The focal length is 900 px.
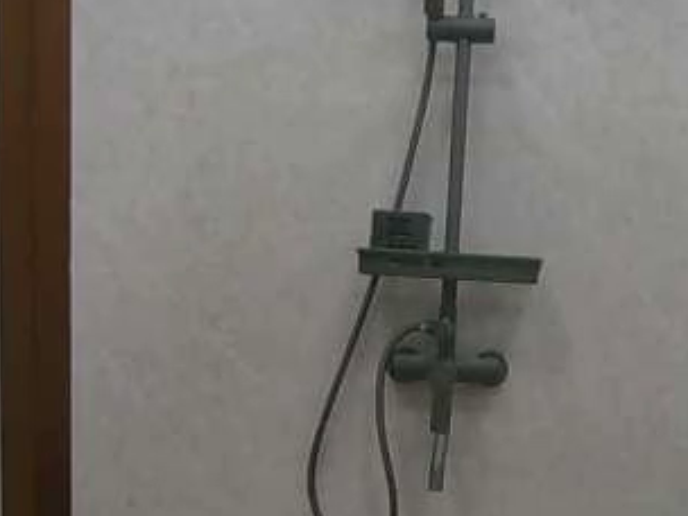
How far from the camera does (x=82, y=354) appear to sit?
1.552 meters

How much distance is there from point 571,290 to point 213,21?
0.721 metres

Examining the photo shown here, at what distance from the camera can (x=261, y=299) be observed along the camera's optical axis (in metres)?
1.499

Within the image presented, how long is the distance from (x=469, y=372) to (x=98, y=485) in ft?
2.181

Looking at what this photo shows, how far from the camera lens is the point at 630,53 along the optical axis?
55.16 inches

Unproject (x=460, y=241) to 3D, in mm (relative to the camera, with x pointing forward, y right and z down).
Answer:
(1448, 192, -26)

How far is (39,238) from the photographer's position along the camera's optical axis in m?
0.697

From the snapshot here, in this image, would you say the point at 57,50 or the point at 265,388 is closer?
the point at 57,50

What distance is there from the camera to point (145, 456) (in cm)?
153.1

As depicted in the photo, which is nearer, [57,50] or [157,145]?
[57,50]

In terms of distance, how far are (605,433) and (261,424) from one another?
0.570 m

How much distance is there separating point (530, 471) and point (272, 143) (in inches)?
26.85

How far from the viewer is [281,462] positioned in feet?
4.886

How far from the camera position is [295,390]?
4.877 ft

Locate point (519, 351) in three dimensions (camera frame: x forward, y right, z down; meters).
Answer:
(1.425, 0.287, 0.153)

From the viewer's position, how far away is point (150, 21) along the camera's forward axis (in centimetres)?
153.8

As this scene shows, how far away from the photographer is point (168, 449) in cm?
152.4

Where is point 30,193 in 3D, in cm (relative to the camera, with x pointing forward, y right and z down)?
(69.2, -22.5, -4.5)

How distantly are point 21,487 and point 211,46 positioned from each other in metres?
0.972

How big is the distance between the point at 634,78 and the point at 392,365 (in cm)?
59.6
